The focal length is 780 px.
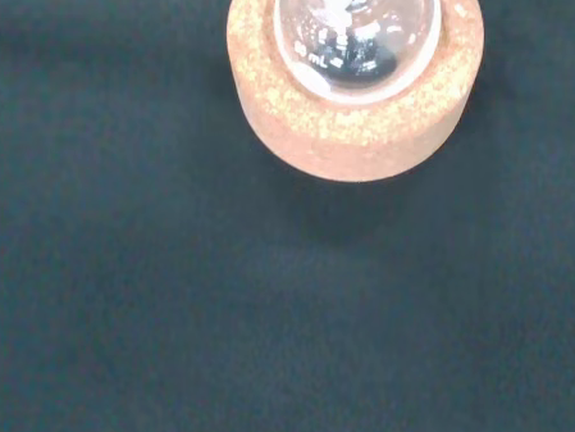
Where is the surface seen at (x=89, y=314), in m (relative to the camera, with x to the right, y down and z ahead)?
(-0.060, 0.030, 0.243)

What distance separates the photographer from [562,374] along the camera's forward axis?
0.230 meters

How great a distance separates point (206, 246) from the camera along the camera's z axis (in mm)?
248

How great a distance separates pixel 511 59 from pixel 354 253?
8.7 centimetres

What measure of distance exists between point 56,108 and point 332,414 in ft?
0.440

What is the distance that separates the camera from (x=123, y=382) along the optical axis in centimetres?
23.6

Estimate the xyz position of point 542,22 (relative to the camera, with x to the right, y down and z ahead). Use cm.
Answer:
(8.8, -6.7, 26.7)

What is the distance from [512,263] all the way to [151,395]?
11.7 cm

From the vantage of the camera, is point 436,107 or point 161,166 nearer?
point 436,107

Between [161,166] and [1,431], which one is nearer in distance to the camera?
[1,431]

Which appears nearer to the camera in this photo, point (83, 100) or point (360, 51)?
point (360, 51)

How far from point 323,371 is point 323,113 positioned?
7.7cm

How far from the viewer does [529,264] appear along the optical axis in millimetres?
241

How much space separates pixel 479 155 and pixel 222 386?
0.110m

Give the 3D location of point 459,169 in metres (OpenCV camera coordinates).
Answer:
(0.056, -0.015, 0.252)

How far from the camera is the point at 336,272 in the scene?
0.797ft

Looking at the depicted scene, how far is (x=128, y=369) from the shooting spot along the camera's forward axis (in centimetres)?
23.7

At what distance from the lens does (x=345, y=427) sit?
0.228m

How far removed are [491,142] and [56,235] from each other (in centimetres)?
14.2

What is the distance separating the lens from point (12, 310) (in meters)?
0.244

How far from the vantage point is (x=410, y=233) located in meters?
0.246
